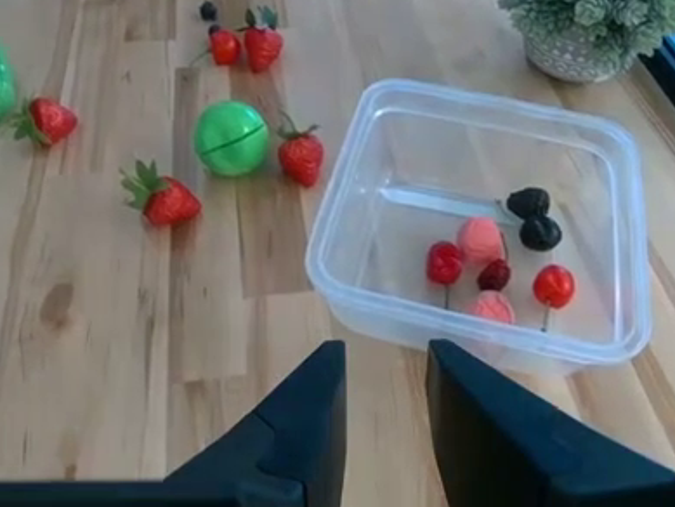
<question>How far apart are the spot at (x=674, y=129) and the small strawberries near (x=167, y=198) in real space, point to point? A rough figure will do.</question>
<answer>About 390mm, straight-line.</answer>
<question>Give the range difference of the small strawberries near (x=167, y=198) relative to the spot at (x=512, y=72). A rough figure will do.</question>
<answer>That's about -127mm.</answer>
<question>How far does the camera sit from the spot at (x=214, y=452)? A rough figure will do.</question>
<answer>It's 63mm away.</answer>
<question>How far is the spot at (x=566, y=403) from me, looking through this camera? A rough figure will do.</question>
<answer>309mm, roughly.</answer>
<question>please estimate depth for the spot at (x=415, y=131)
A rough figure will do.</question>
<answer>Approximately 385mm.</answer>
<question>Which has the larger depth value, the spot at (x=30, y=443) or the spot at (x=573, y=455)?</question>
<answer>The spot at (x=30, y=443).</answer>
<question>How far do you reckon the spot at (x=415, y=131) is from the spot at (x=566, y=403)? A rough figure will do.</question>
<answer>My estimate is 196mm.</answer>
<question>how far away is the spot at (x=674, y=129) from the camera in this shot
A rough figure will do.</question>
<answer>That's 447mm.</answer>
